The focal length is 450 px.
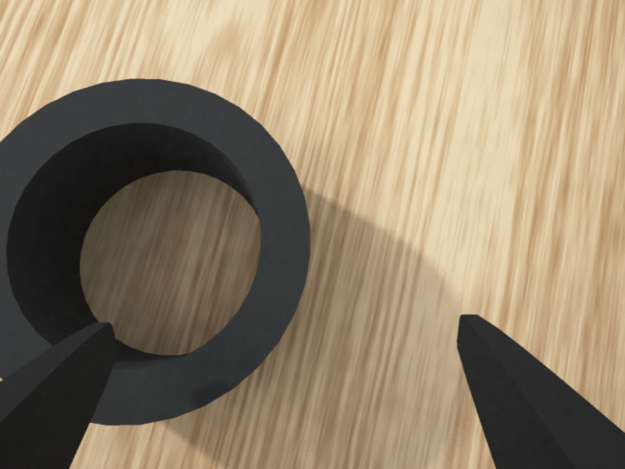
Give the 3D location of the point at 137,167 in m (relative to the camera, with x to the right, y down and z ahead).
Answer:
(-0.069, -0.027, 0.179)

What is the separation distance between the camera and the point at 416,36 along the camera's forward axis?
0.21 meters

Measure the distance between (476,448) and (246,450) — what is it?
0.09 metres

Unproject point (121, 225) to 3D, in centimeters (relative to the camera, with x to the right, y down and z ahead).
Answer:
(-7.9, -0.4, 18.6)

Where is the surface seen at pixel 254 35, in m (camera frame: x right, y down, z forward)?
(-0.026, -0.090, 0.204)

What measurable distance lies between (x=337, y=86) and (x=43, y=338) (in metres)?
0.15

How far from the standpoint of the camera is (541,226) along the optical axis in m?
0.20

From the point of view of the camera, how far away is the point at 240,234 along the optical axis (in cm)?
18.8

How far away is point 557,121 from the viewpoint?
0.669 ft

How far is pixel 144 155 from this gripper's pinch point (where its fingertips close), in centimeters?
9.7

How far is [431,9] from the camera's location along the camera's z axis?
211 millimetres

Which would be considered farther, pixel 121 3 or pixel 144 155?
pixel 121 3

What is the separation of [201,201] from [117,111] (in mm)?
54

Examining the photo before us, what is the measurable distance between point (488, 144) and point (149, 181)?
0.15 m

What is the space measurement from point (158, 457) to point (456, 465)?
11.5 cm

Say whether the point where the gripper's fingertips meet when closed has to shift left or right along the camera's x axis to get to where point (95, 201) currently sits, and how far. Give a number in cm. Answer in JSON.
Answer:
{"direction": "left", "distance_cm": 7.9}

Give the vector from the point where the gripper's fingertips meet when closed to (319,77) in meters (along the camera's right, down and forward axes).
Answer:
(0.010, -0.095, 0.087)

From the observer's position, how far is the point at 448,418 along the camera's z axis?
0.586 feet

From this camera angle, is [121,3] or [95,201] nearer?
[95,201]

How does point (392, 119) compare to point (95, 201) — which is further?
point (392, 119)

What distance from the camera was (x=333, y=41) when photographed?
206 millimetres

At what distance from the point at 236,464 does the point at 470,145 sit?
16.3cm

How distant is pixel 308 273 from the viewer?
0.611 ft

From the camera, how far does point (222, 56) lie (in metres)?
0.20
